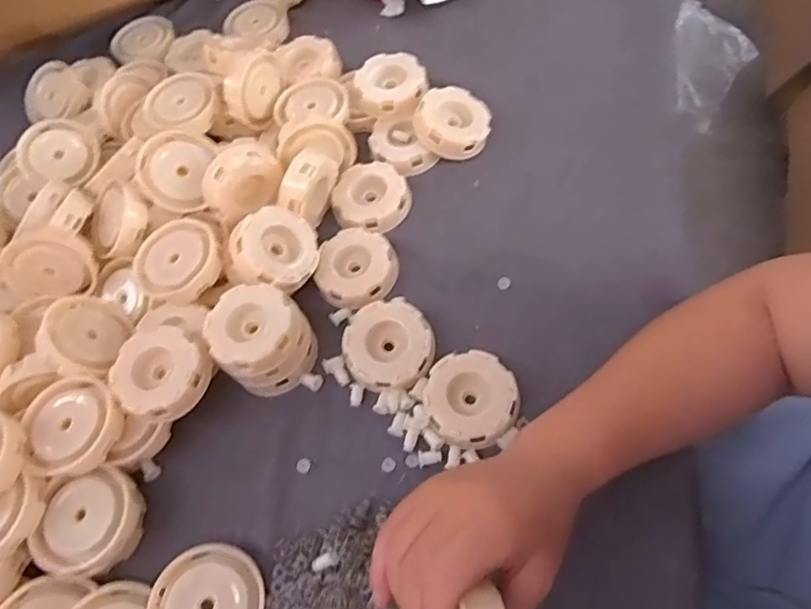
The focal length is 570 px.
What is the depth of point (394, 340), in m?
0.42
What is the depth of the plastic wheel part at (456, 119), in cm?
51.3
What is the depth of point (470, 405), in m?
0.40
